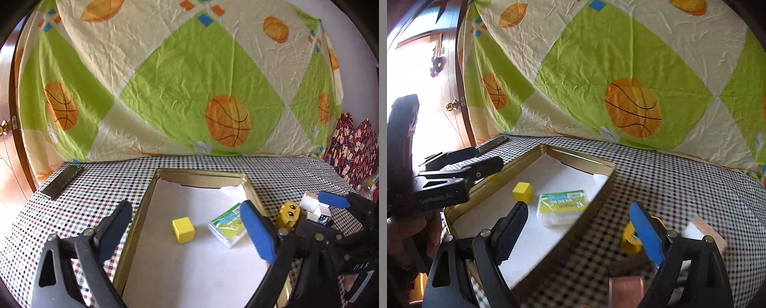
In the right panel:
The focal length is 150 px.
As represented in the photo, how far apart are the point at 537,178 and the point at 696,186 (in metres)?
0.371

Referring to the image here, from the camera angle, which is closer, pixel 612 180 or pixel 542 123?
pixel 612 180

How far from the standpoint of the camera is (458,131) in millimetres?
654

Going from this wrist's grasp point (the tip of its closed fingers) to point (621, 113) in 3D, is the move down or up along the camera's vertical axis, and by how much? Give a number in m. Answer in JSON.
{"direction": "up", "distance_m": 0.165}

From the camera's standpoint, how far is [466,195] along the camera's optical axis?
88 millimetres

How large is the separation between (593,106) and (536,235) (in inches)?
13.16

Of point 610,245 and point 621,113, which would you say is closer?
point 610,245

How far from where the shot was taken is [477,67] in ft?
1.385

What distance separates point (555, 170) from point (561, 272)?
222 millimetres

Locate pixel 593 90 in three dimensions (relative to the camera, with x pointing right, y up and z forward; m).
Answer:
(0.041, 0.190, 0.348)

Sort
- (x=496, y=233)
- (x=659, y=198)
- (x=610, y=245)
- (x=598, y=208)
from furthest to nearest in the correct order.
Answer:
(x=659, y=198) → (x=598, y=208) → (x=610, y=245) → (x=496, y=233)

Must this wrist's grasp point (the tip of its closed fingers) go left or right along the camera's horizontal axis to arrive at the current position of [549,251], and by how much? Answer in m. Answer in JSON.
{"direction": "left", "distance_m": 0.030}

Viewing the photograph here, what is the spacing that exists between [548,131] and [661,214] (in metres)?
0.431

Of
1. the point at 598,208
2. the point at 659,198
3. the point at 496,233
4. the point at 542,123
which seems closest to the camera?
the point at 496,233

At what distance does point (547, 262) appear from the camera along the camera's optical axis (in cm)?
12.9

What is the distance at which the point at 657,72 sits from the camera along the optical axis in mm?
262

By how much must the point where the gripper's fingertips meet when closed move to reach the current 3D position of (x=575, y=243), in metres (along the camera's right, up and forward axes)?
(-0.005, -0.075, 0.052)

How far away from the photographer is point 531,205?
0.241m

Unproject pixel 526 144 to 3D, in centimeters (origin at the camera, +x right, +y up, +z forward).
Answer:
(-17.8, 6.5, 48.1)

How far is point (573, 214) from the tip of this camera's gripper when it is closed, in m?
0.076

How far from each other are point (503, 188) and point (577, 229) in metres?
0.192

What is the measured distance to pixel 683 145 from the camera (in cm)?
32.4

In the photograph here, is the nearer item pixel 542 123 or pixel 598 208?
pixel 598 208

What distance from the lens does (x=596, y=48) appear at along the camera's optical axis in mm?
279

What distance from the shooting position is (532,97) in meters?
0.444

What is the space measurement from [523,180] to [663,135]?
0.365 meters

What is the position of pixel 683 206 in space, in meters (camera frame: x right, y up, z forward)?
(0.203, -0.084, 0.218)
